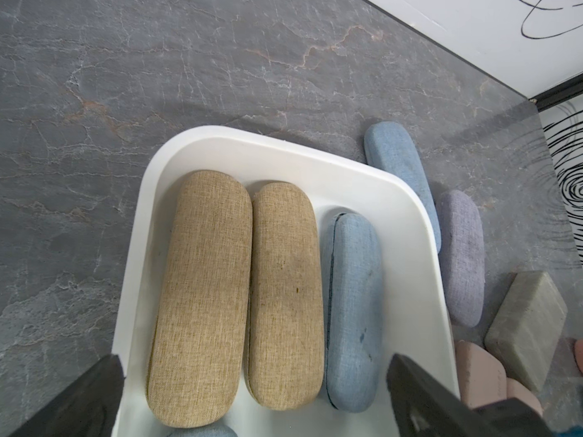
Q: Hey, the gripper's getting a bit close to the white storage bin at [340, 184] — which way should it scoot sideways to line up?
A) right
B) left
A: A) right
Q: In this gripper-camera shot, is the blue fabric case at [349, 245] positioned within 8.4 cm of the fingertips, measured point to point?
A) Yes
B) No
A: B) No
